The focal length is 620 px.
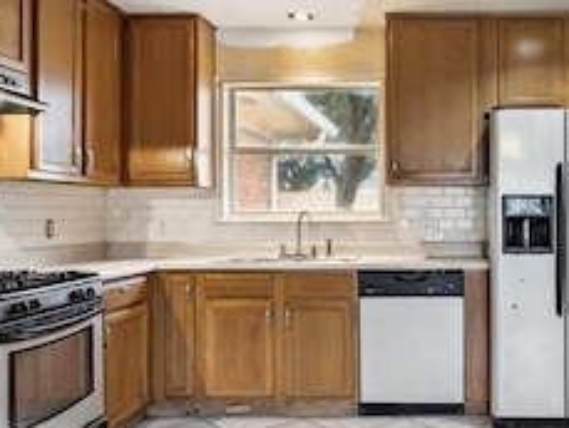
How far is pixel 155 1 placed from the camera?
152 inches

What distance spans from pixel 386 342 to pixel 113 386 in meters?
1.42

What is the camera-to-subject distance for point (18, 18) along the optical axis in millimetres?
3200

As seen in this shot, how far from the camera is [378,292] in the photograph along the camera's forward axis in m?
3.47

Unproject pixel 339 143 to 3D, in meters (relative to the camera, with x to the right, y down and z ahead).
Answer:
(0.42, -0.49, 4.21)

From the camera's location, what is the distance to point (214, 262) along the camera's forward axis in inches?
149

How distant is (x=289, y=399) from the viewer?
3622 millimetres

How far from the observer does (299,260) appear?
3845 mm

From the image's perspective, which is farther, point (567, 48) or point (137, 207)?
point (137, 207)

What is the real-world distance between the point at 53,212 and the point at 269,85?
4.93ft

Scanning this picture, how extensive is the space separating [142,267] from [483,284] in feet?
6.23

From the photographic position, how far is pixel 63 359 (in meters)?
2.86

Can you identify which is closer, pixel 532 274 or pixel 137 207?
pixel 532 274

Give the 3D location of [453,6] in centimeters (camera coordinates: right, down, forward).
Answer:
(103, -124, 353)

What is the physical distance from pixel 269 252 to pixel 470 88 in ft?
5.55

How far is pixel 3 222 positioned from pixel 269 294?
1.38 meters

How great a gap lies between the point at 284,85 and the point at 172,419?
2.17 meters

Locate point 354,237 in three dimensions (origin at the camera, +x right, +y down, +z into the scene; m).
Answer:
(0.50, 0.15, 4.10)

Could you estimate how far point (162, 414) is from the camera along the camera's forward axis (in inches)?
151

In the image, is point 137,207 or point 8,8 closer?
point 8,8

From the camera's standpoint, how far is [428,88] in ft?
12.1
